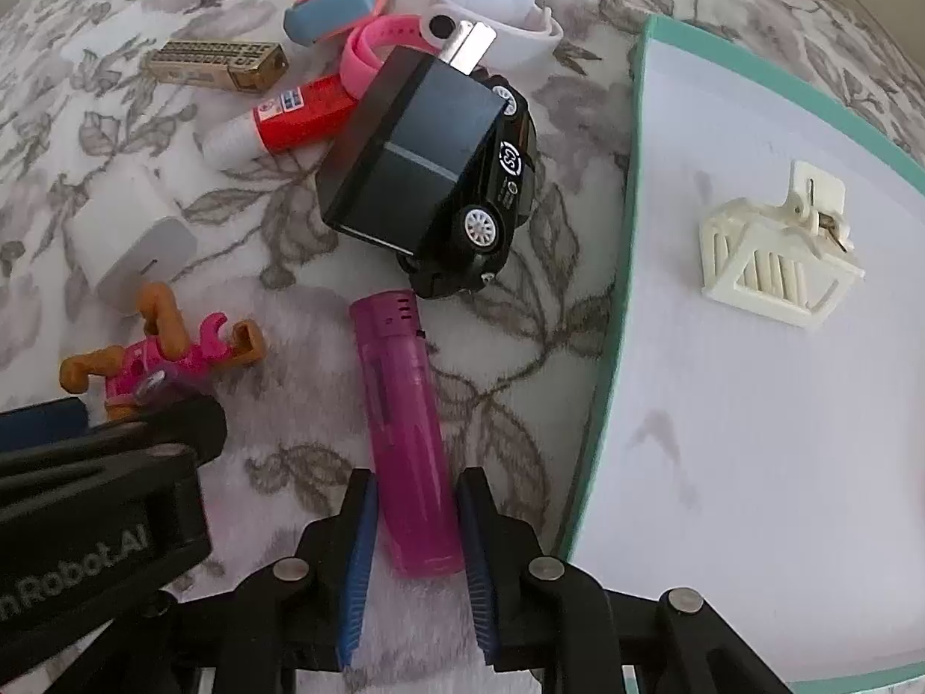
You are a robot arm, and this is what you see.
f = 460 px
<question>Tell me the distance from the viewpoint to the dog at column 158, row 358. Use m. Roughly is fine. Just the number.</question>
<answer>0.12</answer>
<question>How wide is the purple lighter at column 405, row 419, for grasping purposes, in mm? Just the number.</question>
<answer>19</answer>
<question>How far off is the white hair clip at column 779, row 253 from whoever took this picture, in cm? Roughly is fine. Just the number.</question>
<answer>10</answer>
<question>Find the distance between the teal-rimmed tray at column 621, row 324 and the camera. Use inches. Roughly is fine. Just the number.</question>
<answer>4</answer>
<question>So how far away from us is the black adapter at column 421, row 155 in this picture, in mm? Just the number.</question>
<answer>105</answer>
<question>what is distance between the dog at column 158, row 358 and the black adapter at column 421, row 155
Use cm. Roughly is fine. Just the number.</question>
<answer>9</answer>
